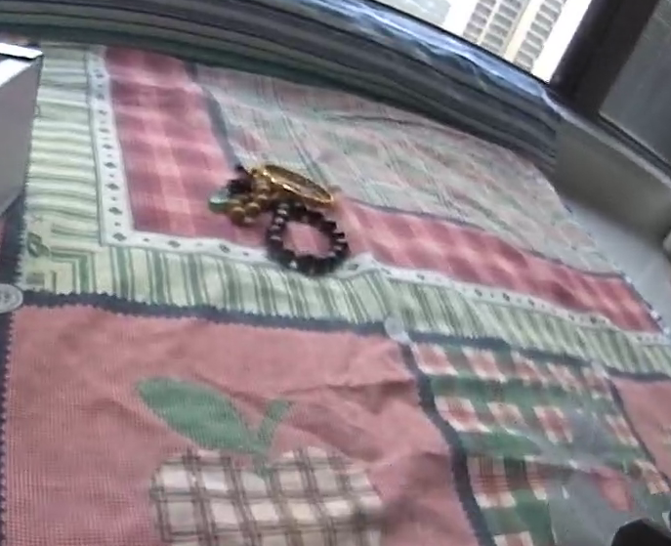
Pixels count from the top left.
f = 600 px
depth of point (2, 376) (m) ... 0.237
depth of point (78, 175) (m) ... 0.397
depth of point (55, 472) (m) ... 0.216
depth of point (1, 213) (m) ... 0.329
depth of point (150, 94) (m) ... 0.541
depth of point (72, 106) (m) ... 0.480
